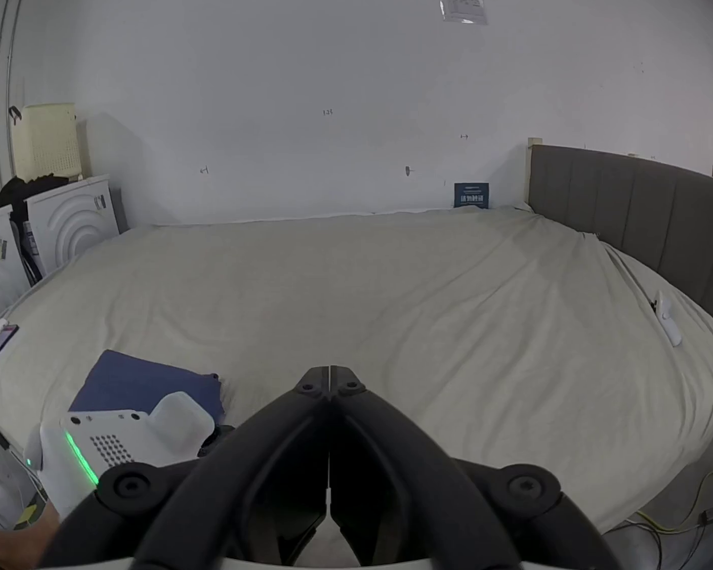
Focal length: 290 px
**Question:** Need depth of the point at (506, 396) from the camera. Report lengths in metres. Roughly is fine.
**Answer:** 0.35 m

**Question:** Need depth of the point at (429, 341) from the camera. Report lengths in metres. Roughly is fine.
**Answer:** 0.46 m

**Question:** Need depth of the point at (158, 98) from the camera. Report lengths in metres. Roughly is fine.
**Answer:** 1.01 m

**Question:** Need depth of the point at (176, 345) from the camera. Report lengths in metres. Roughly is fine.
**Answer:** 0.45 m

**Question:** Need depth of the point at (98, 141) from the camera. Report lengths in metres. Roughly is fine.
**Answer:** 1.09 m

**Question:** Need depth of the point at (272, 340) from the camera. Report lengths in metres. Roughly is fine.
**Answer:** 0.48 m

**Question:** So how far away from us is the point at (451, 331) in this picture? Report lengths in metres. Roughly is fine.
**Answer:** 0.48 m

